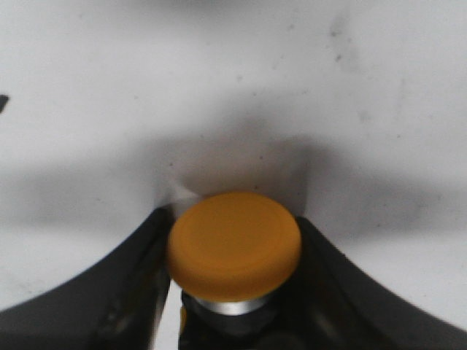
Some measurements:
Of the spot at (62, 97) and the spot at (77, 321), the spot at (77, 321) is higher.
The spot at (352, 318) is 4.9 cm above the table.
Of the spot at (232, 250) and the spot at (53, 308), the spot at (232, 250) is lower.
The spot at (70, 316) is 5.1 cm above the table.
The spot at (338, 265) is 3.2 cm above the table.
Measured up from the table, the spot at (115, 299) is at 4.6 cm.
